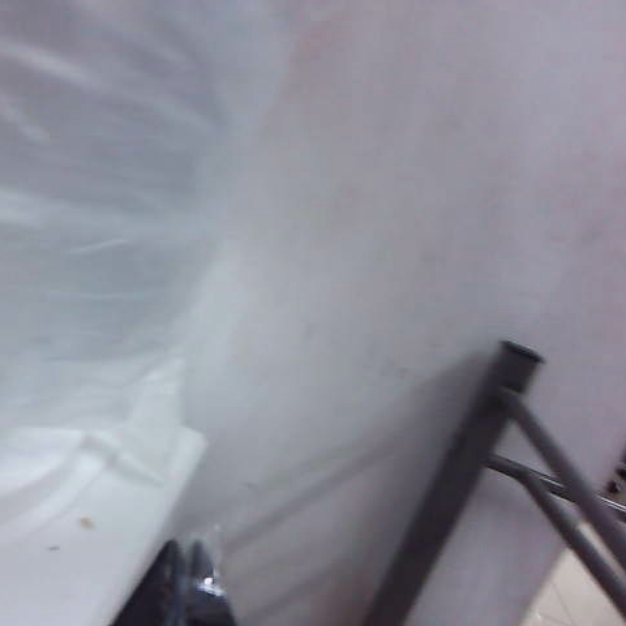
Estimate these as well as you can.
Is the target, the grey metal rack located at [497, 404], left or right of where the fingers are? right
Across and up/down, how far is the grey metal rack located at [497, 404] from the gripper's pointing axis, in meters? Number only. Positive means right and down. (0.160, 0.150)
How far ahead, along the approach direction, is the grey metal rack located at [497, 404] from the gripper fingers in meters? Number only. 0.212
